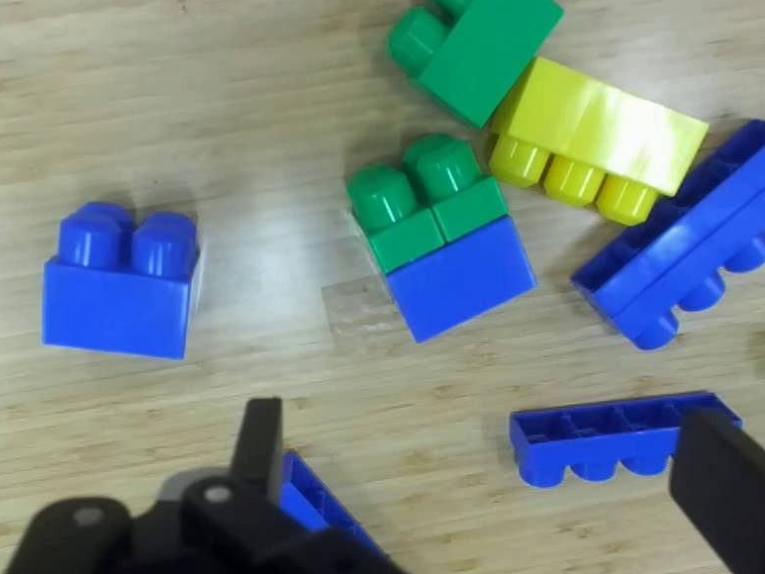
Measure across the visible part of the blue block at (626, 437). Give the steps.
Physical size ≈ 4.2 cm
Edge pixels: (622, 401), (630, 470)
Size in the image = √((630 − 622)² + (470 − 401)²) = 69 px
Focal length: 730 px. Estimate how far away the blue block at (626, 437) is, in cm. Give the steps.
Distance = focal length × physical size / size in the image = 730 × 4.2 / 69 = 44.4 cm
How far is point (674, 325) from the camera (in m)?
0.40
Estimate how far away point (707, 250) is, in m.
0.38
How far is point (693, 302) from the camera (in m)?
0.40
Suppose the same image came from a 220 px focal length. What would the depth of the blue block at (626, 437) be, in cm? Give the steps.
Distance = focal length × physical size / size in the image = 220 × 4.2 / 69 = 13.4 cm
